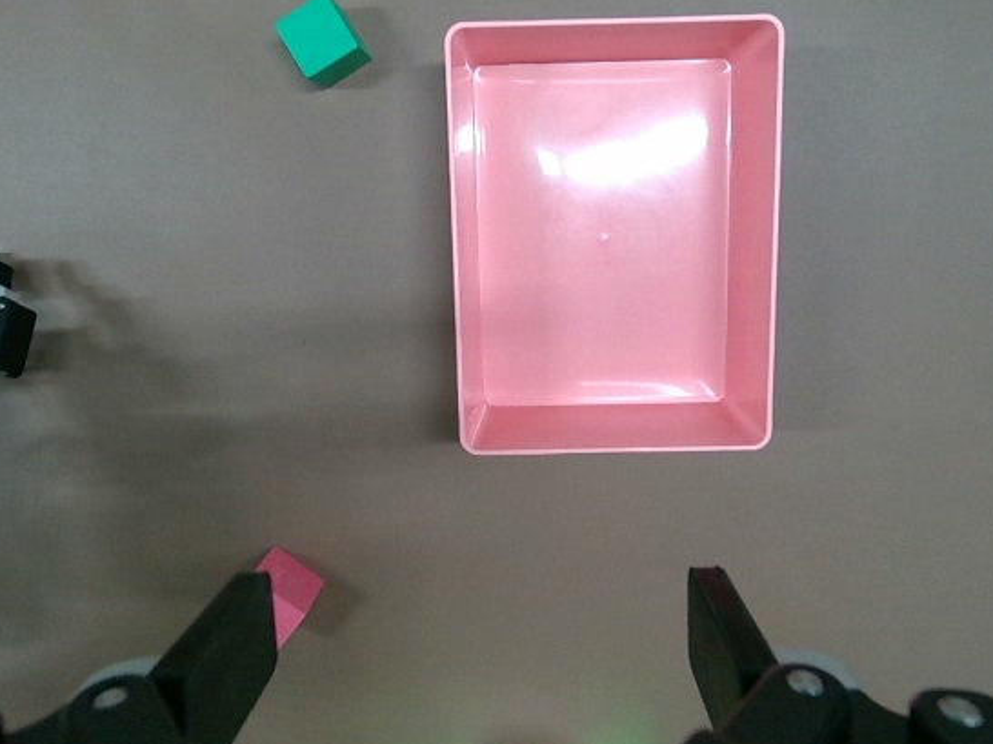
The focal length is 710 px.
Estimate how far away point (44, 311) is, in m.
0.63
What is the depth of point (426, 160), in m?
0.61
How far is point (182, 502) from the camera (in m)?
0.67
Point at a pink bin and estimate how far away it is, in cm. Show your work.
Pixel: (615, 26)
Edge pixels: (613, 20), (621, 451)
Apparent span = √((621 − 613)² + (451 − 20)²) = 431 px
Actual span ≈ 32.5 cm
Distance = focal length × actual span / apparent span = 710 × 32.5 / 431 = 53.5 cm
